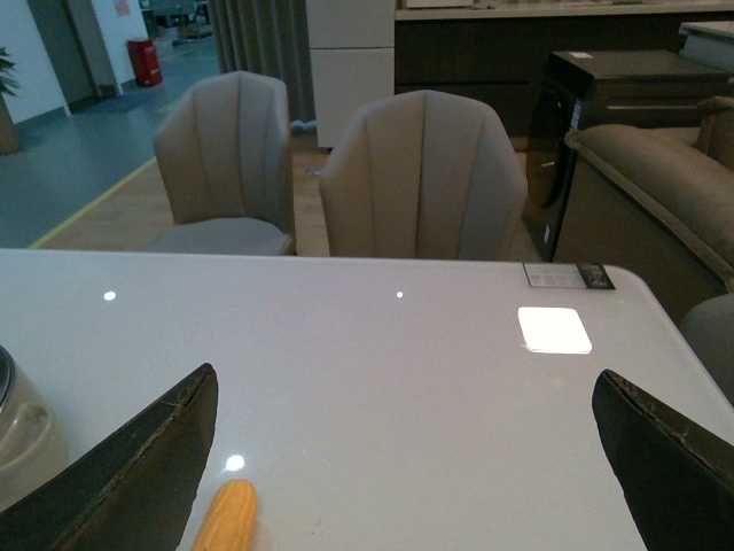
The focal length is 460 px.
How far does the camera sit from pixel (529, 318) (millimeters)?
685 mm.

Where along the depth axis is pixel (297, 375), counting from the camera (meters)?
0.588 m.

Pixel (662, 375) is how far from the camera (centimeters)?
58.5 cm.

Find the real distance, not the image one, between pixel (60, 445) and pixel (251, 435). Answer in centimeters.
18.0 cm.

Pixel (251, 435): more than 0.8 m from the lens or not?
No.

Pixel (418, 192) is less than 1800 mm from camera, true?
Yes.

